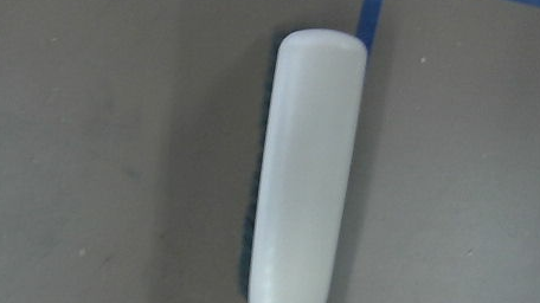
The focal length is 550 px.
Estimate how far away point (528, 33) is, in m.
0.290
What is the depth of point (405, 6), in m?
0.279
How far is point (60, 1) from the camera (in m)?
0.260
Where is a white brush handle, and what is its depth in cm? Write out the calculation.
Pixel: (321, 63)
Opposite edges: (253, 251), (332, 263)
Size in pixels = √((332 - 253)² + (263 - 251)²) = 80 px
Physical size ≈ 3.8 cm
Distance from the camera = focal length · physical size / size in pixels = 550 · 3.8 / 80 = 26.1 cm
